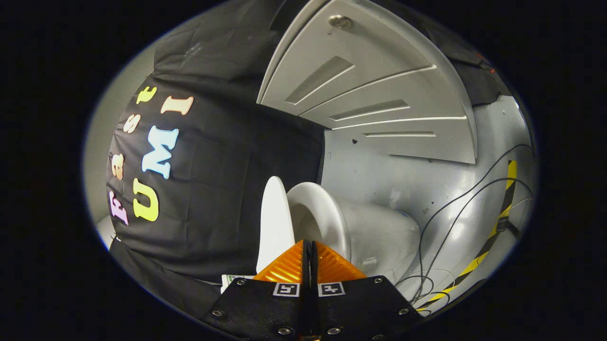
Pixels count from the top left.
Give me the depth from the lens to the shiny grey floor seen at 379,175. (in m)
I'd say 0.731 m.
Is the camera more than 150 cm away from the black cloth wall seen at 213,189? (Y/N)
N.
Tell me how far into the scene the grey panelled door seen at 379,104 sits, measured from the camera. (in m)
Close to 0.225 m.
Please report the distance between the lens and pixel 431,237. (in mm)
I'd say 417 mm.
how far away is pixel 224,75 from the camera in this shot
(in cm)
Looks like 69.3 cm.
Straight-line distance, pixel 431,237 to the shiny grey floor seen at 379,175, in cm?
The distance is about 43.7 cm.
